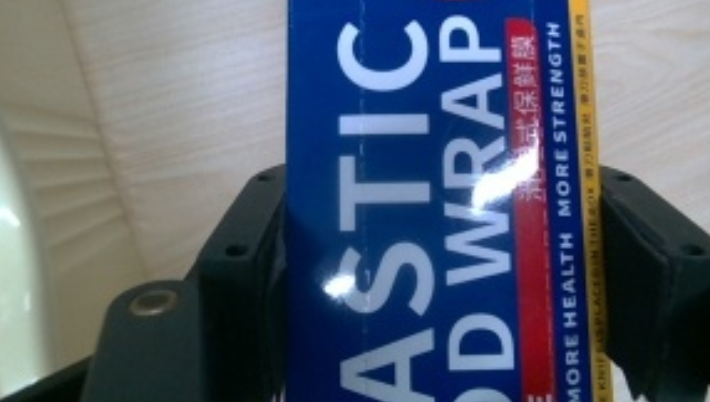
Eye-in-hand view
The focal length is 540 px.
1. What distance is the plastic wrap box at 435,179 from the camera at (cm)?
approximately 8.6 centimeters
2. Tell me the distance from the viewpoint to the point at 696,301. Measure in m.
approximately 0.071 meters
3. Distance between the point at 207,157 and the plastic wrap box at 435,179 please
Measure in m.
approximately 0.205 meters
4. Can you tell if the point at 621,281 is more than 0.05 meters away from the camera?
yes
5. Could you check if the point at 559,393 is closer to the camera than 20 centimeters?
yes
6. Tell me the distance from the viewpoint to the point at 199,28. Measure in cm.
approximately 26.3 centimeters
